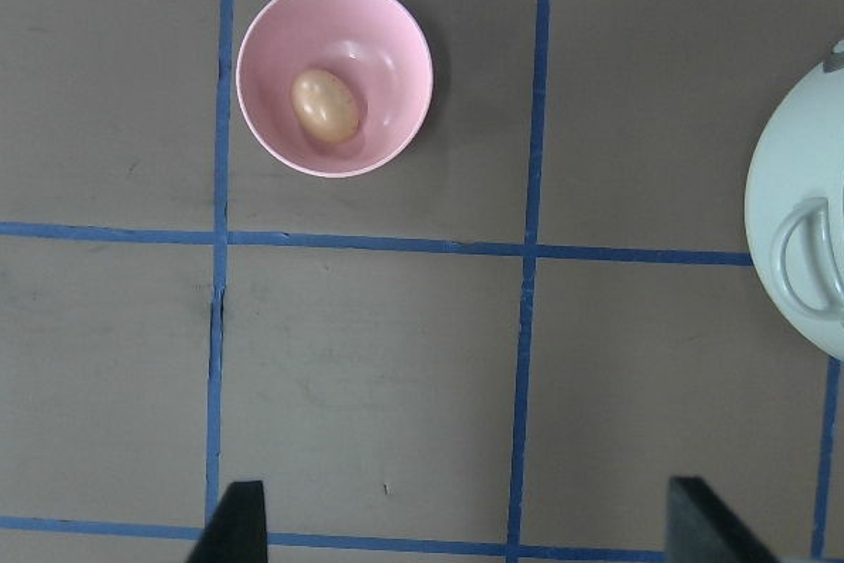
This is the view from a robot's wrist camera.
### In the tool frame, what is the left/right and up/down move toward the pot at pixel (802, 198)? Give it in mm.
It's 232 mm to the right and 68 mm up.

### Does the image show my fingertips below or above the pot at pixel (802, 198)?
In the image, the fingertips are below the pot at pixel (802, 198).

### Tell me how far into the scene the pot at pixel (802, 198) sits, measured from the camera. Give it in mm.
Its depth is about 409 mm.

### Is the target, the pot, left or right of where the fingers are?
Right!

